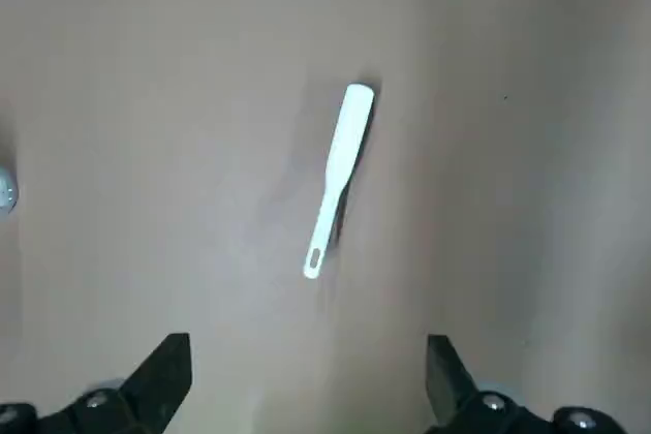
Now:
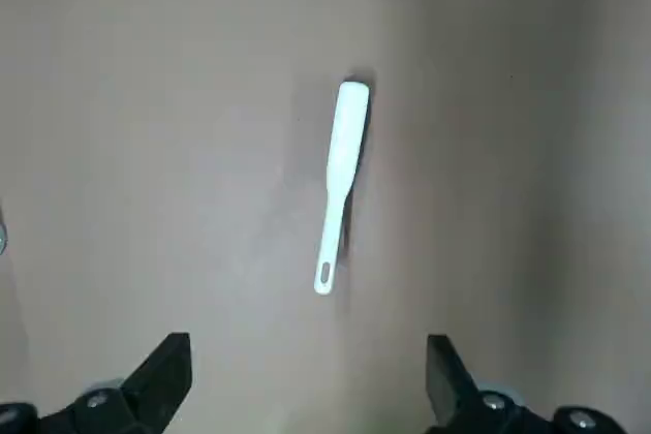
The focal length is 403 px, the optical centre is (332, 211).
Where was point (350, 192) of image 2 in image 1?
[346, 187]
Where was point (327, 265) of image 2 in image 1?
[317, 251]
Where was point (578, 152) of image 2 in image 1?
[563, 171]
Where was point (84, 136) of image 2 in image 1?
[102, 111]
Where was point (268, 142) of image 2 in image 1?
[274, 133]
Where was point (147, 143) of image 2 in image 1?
[161, 122]
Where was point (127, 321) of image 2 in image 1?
[121, 292]
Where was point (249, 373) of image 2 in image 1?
[233, 354]
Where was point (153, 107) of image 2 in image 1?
[171, 90]
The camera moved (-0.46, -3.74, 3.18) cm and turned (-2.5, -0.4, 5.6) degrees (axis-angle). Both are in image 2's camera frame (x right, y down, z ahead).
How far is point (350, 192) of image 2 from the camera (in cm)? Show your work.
Same point in image 1: (346, 187)
Lens distortion: small
Without the rotation = (346, 187) rotated by (2.5, 0.4, -5.6) degrees = (346, 168)
Shift in y = 168 − 192 = -24 px
Pixels from centre = 168 − 211 = -43 px
Depth = (focal length × move down − pixels from centre × move ahead) ÷ shift = (403 × (-3.74) − (-43) × 3.18) ÷ (-24) = (-1507.22 − (-136.74)) ÷ (-24) = -1370.48 ÷ (-24) = 57.1 cm
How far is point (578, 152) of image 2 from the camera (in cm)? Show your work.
Same point in image 1: (563, 171)
Lens distortion: small
Without the rotation = (563, 171) rotated by (2.5, 0.4, -5.6) degrees = (562, 130)
Shift in y = 130 − 152 = -22 px
Pixels from centre = 130 − 211 = -81 px
Depth = (focal length × move down − pixels from centre × move ahead) ÷ shift = (403 × (-3.74) − (-81) × 3.18) ÷ (-22) = (-1507.22 − (-257.58)) ÷ (-22) = -1249.64 ÷ (-22) = 56.8 cm
